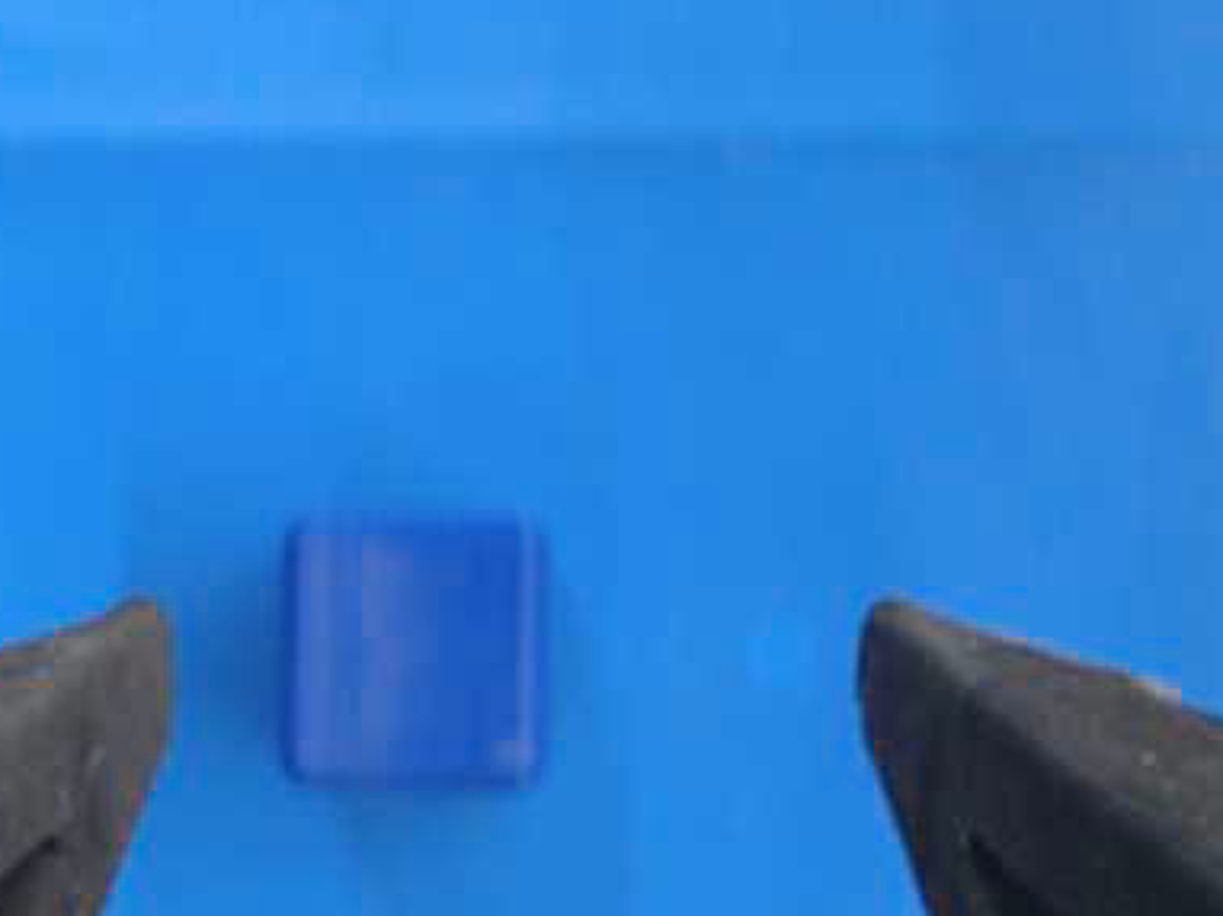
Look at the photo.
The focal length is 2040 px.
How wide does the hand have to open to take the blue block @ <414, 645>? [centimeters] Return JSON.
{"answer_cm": 3.8}
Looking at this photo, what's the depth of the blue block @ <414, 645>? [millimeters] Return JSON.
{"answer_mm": 295}
